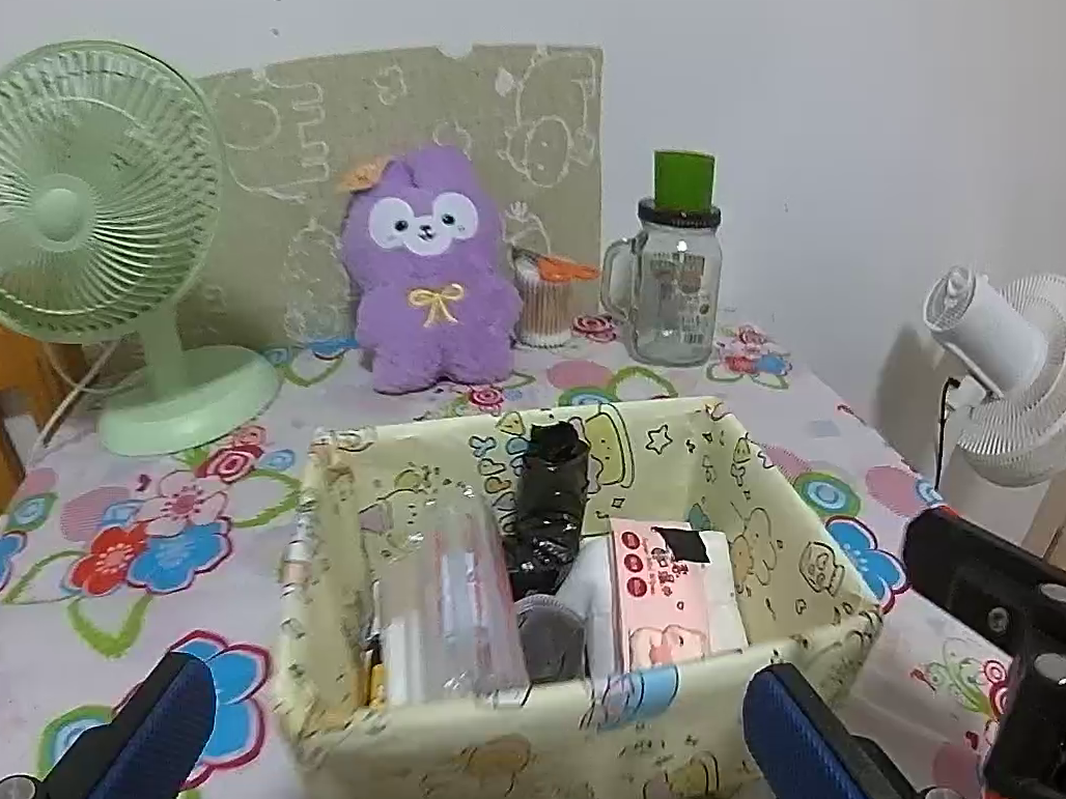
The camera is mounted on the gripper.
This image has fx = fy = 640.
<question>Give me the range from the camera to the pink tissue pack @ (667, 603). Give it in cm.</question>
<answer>24.1 cm</answer>
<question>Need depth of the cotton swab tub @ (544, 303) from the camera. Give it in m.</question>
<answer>0.555 m</answer>
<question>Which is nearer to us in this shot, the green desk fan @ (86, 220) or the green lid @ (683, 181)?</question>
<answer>the green desk fan</answer>
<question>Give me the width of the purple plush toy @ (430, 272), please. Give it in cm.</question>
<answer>13.2 cm</answer>
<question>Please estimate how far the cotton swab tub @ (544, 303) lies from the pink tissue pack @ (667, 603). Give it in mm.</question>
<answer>375 mm</answer>
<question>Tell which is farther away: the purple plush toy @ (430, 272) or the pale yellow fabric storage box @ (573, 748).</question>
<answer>the purple plush toy</answer>
